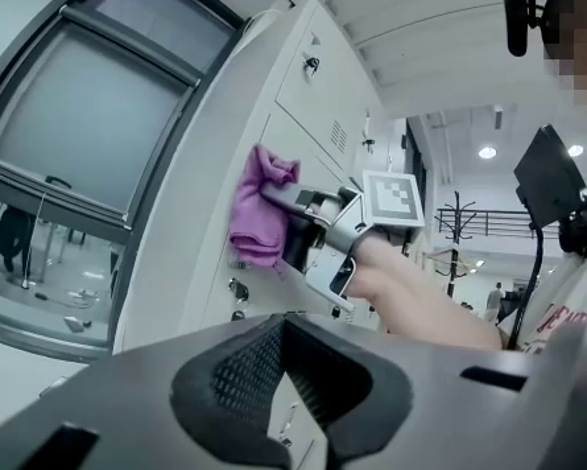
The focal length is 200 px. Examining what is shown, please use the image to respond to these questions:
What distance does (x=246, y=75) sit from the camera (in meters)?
0.37

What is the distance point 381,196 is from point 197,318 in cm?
27.6

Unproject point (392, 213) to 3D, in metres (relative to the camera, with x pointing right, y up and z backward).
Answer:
(0.100, 0.021, -0.191)

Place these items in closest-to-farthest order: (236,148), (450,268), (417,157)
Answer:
(236,148) < (450,268) < (417,157)

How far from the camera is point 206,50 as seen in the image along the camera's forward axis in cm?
89.3

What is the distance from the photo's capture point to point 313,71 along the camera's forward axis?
36.5 centimetres

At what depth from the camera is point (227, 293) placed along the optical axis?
0.28 meters

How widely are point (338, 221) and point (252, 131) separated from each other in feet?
0.65

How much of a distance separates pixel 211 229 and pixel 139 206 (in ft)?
2.42

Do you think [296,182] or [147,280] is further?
[147,280]

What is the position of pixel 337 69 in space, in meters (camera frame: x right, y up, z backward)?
(0.125, 0.451, -0.438)

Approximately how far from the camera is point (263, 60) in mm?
337

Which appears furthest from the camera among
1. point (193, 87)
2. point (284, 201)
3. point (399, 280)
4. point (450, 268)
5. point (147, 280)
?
point (450, 268)

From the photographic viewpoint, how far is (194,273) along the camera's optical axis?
0.24 meters

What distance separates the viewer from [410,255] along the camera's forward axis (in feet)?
5.31

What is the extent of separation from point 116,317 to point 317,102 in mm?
1152

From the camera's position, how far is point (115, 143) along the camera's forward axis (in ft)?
2.09

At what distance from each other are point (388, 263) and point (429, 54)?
197.9cm

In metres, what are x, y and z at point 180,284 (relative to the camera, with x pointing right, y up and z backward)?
(-0.160, -0.073, -0.256)

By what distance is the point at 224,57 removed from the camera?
34.42 inches

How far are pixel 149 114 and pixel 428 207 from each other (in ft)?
20.40

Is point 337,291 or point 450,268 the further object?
point 450,268
